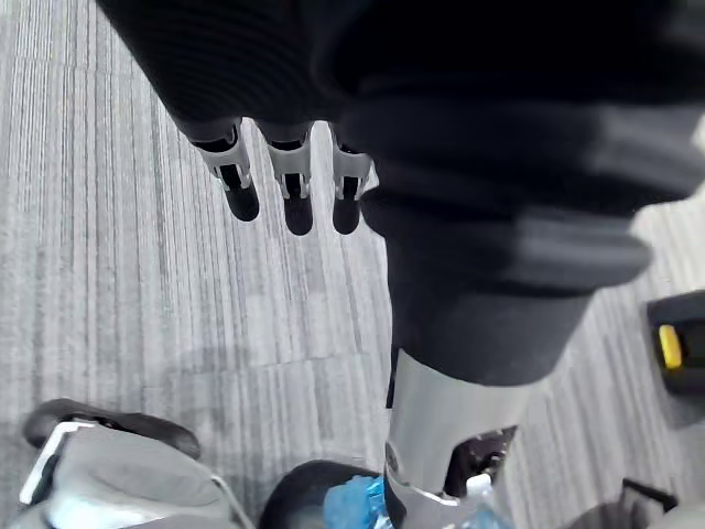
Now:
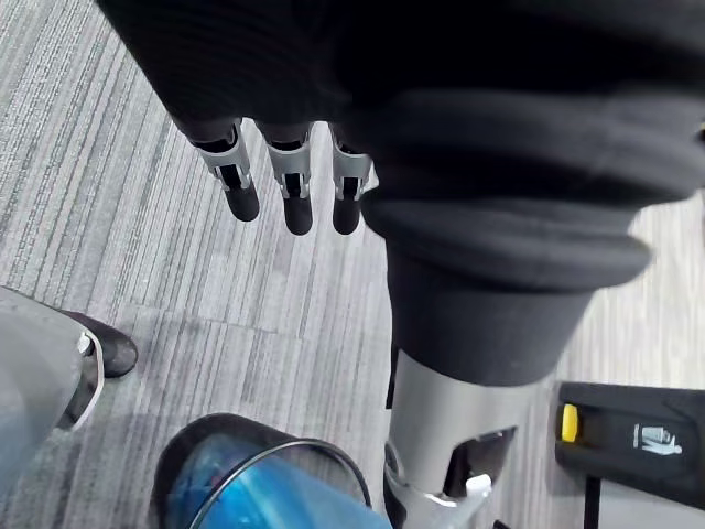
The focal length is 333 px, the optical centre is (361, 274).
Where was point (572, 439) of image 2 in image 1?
[678, 363]
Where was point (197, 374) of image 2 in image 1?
[271, 424]
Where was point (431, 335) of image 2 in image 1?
on the gripper
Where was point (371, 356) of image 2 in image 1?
hidden
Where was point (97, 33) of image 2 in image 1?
[59, 118]
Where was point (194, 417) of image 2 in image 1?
[280, 473]
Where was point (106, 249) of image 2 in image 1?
[141, 330]
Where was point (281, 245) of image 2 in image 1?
[310, 263]
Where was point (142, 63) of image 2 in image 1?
on the gripper
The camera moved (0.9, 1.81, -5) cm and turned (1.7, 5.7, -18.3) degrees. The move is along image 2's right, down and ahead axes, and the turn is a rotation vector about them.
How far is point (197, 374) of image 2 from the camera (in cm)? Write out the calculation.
Same point in image 1: (271, 424)
Lens distortion: small
With the camera's turn undone = (271, 424) rotated by (-1.7, -5.7, 18.3) degrees = (186, 399)
Disparity in y = 399 - 374 = 25 px
Pixels from centre = 399 - 274 = 125 px
Depth = (focal length * move down - pixels from centre * move ahead) / disparity = (333 * 1.81 - 125 * (-5)) / 25 = (602.73 - (-625)) / 25 = 1227.73 / 25 = 49.1 cm
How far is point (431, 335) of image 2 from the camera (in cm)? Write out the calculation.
Same point in image 1: it moves with the camera, so can't triangulate
Depth: about 6.8 cm
